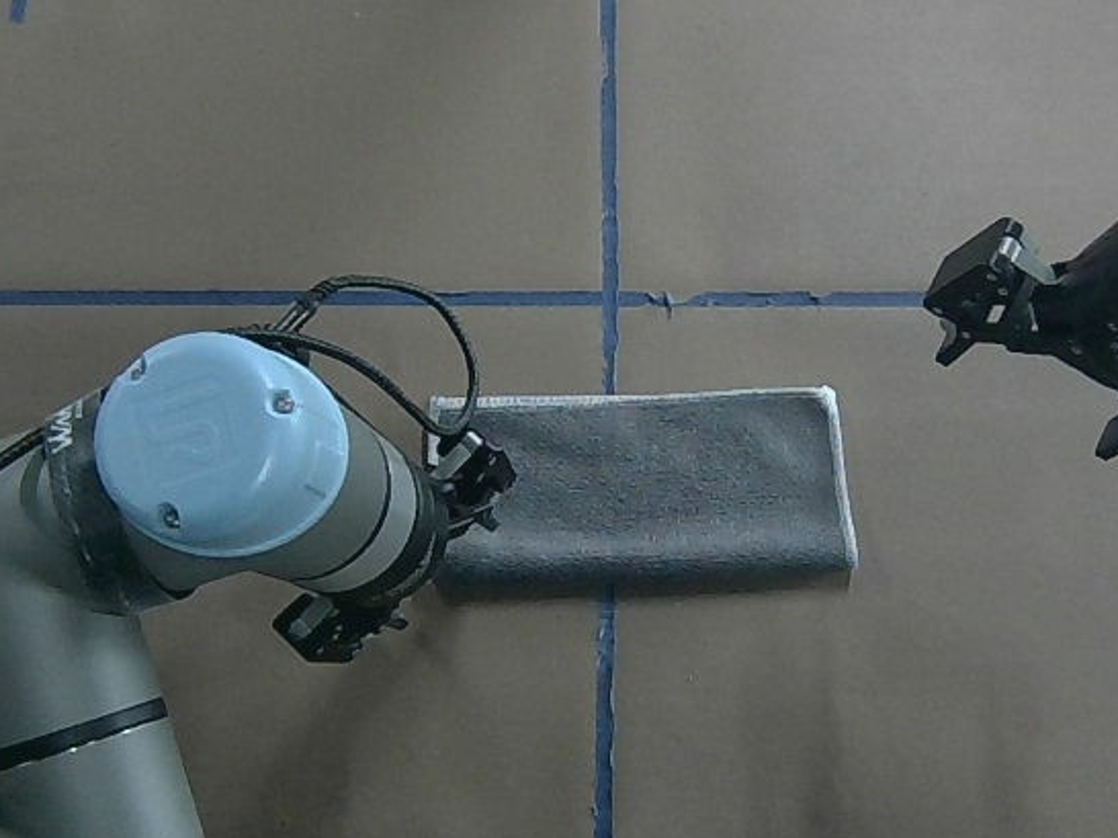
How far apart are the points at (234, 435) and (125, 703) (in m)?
0.118
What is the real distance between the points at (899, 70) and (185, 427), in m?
0.633
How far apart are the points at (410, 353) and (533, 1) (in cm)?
27.6
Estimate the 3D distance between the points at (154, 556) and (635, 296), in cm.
44.3
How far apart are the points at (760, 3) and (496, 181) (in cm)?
22.6
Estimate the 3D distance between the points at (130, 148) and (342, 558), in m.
0.482
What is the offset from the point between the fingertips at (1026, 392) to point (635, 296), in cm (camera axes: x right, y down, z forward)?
-19.5, -7.1, 18.8
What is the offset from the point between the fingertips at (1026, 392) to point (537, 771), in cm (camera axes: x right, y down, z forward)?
-24.9, 20.5, 8.4
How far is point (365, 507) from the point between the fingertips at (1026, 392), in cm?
33.8
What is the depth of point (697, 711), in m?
0.806
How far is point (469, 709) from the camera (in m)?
0.806
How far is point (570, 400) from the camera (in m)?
0.863
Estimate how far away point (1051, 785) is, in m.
0.794
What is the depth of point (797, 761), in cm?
79.6
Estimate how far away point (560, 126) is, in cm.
94.2
